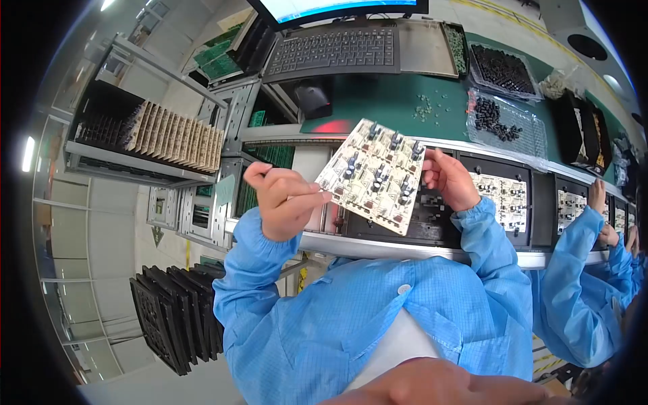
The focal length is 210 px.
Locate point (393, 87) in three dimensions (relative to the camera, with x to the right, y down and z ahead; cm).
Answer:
(15.7, -31.9, 49.1)

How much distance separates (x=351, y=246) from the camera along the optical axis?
0.493m

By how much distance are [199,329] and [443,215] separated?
29.10 inches

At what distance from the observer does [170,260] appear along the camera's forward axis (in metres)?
1.687

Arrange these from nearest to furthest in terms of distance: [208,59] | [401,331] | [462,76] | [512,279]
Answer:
1. [401,331]
2. [512,279]
3. [462,76]
4. [208,59]

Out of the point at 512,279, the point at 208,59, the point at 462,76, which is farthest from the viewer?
the point at 208,59

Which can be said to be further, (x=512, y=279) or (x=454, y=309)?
(x=512, y=279)

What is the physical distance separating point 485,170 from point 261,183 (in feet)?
1.644

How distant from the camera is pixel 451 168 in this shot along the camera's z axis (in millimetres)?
317

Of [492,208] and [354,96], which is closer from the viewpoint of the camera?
[492,208]

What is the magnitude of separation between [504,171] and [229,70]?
1.031m

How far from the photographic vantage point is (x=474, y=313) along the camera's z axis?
202mm

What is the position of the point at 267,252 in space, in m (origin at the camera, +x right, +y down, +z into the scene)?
(-0.107, 0.076, 0.306)

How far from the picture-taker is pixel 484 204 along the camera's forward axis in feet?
0.998

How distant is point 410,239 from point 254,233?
1.106 feet

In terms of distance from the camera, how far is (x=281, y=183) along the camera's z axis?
9.11 inches

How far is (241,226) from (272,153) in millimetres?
610

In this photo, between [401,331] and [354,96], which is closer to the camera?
[401,331]

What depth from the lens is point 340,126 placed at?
0.522 meters

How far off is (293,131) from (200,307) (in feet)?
1.888

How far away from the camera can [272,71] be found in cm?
38.6

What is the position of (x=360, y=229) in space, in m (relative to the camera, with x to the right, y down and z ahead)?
(0.056, 0.060, 0.478)

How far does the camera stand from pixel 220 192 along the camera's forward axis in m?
0.650
